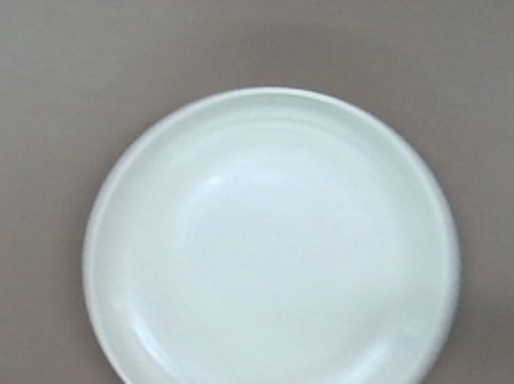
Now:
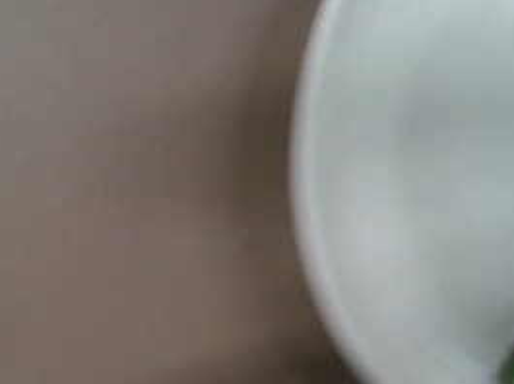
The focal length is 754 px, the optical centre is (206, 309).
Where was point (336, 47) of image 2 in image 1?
[129, 176]
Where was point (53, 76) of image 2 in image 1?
[12, 139]
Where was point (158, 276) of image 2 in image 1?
[26, 248]
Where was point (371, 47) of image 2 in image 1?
[149, 181]
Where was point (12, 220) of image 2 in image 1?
out of view
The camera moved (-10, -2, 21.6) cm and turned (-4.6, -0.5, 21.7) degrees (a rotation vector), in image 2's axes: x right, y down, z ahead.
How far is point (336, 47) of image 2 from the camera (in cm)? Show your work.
In image 1: (129, 176)
Lens distortion: small
With the camera's turn undone = (129, 176) rotated by (4.6, 0.5, -21.7) degrees = (79, 152)
Disparity in x = 79 - 336 = -257 px
Pixels from centre = 79 - 206 = -127 px
Depth = (focal length * move right - pixels from centre * move ahead) / disparity = (754 * (-10) - (-127) * 21.6) / (-257) = (-7540 - (-2743.2)) / (-257) = -4796.8 / (-257) = 18.7 cm
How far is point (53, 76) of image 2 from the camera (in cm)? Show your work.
In image 1: (12, 139)
Lens distortion: small
With the camera's turn undone = (12, 139) rotated by (4.6, 0.5, -21.7) degrees = (-46, 161)
Disparity in x = -46 - 53 = -99 px
Pixels from centre = -46 - 206 = -252 px
Depth = (focal length * move right - pixels from centre * move ahead) / disparity = (754 * (-10) - (-252) * 21.6) / (-99) = (-7540 - (-5443.2)) / (-99) = -2096.8 / (-99) = 21.2 cm
